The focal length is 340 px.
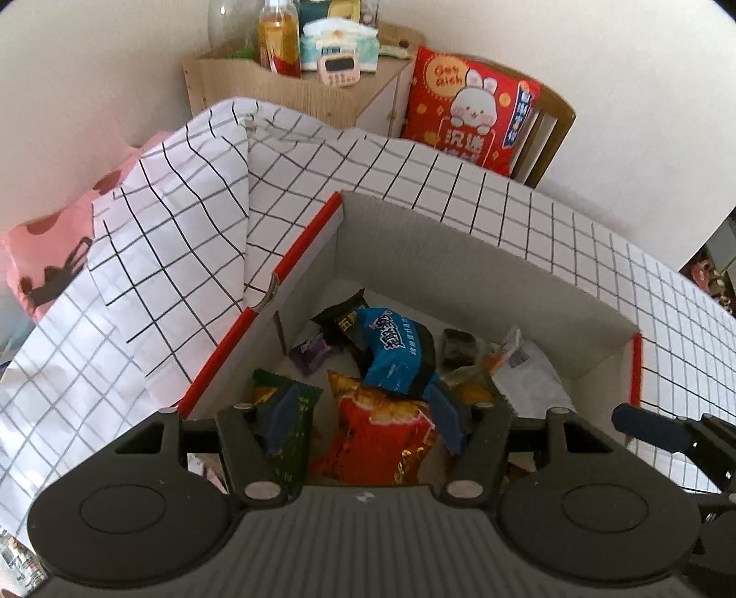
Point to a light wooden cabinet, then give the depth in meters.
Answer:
[294, 99], 0.453 meters

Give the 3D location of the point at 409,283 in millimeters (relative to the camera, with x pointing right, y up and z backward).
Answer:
(38, 21, -300)

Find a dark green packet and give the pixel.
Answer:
(294, 414)

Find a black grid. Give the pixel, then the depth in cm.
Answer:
(528, 215), 42.2 cm

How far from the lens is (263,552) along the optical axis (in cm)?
4.3

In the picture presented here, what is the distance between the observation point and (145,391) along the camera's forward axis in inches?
9.84

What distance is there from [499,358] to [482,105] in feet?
2.517

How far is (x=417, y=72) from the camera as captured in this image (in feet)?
2.407

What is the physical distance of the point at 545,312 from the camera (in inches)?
10.04

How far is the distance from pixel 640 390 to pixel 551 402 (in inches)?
3.09

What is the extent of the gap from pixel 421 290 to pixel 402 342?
0.085 m

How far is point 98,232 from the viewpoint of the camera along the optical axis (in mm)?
303

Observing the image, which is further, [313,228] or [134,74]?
[134,74]

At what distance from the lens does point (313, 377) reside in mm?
279

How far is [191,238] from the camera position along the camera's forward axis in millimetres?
330

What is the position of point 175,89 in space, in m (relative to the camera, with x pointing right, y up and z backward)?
(-0.339, 0.389, -0.456)

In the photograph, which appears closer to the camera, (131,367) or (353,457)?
(353,457)

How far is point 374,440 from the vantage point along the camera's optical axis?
0.202 meters

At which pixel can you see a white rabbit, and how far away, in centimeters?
(468,112), 76.6 centimeters

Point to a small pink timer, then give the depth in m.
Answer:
(338, 69), 0.490 m

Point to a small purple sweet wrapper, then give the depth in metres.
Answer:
(313,352), 0.285 metres

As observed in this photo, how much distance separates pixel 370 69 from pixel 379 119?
108 millimetres

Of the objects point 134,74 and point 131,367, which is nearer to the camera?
point 131,367
